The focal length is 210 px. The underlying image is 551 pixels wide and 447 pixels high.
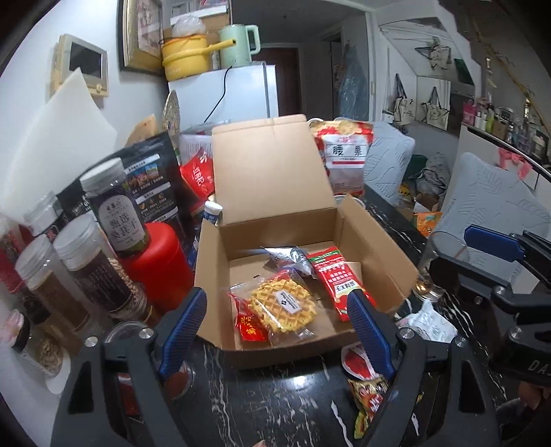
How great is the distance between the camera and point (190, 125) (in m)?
0.859

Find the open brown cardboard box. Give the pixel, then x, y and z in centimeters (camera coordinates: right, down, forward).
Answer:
(372, 241), at (15.3, 1.3, 30.6)

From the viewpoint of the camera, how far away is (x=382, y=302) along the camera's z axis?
0.280m

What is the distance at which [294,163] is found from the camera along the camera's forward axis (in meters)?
0.422

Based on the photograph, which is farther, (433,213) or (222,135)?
(433,213)

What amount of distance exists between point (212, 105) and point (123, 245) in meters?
0.868

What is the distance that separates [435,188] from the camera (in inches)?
59.79

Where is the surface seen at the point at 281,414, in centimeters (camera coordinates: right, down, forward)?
(0.9, 23.4, 19.7)

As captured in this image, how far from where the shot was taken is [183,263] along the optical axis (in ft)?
0.963

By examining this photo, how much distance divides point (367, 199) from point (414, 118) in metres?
1.954

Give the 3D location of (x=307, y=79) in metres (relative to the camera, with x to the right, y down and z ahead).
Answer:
(0.551, -2.597, 2.880)

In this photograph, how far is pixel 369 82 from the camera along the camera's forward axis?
1446mm

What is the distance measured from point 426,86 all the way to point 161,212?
2672 millimetres

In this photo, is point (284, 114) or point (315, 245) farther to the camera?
point (284, 114)

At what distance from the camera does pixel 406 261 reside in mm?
238

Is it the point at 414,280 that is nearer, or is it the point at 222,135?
the point at 414,280

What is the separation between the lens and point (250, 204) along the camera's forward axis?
0.393 m

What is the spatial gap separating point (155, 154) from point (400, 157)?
0.680m
